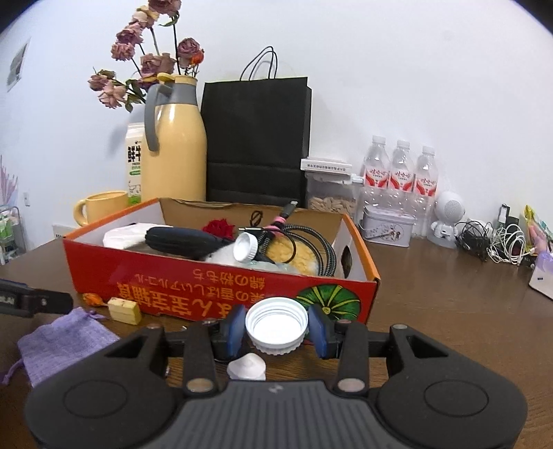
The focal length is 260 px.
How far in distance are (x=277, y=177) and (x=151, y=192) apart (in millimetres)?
258

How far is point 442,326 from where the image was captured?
0.24 meters

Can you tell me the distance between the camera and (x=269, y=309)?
148mm

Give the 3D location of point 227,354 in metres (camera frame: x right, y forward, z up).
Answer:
(-0.018, 0.088, -0.039)

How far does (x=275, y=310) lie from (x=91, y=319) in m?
0.19

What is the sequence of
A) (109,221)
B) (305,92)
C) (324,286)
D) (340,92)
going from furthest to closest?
(340,92), (305,92), (109,221), (324,286)

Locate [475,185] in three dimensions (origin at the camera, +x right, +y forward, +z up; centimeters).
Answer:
(53.2, 51.9, 17.0)

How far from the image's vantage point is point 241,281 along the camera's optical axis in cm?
19.7

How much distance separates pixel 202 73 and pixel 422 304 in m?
0.75

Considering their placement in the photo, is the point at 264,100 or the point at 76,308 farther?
the point at 264,100

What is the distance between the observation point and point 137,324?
0.21 metres

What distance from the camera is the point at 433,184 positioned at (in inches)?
19.78

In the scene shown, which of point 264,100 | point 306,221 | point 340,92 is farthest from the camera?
point 340,92

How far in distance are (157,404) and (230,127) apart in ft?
1.88

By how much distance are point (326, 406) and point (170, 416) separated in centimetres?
3.4

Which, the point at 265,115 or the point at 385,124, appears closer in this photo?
the point at 265,115

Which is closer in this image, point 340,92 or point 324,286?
point 324,286

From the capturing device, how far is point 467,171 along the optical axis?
1.691ft

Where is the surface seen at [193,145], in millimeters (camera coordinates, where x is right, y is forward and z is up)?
(-156, 438, 194)

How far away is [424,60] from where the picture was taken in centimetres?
44.0

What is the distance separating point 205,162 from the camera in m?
0.49

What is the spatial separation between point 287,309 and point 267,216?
10.90 inches

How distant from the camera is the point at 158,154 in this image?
16.22 inches
